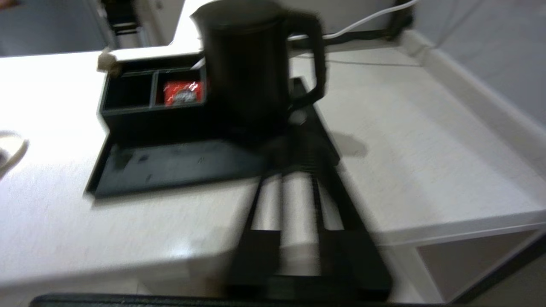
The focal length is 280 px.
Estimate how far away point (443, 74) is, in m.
0.567
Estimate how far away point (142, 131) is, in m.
0.424
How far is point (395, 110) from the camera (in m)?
0.491
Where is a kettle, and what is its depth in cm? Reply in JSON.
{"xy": [245, 27], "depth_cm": 30.4}
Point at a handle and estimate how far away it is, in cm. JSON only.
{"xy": [304, 22], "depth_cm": 32.6}
